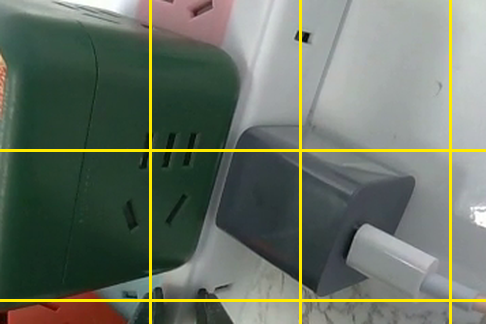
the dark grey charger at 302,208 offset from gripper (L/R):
Right 1.0 inches
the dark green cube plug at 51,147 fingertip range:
2.7 inches
